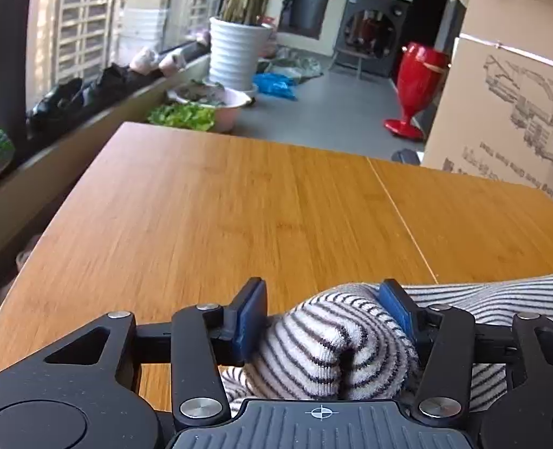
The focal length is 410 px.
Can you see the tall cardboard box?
yes

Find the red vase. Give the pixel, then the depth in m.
416,79, 1.975 m

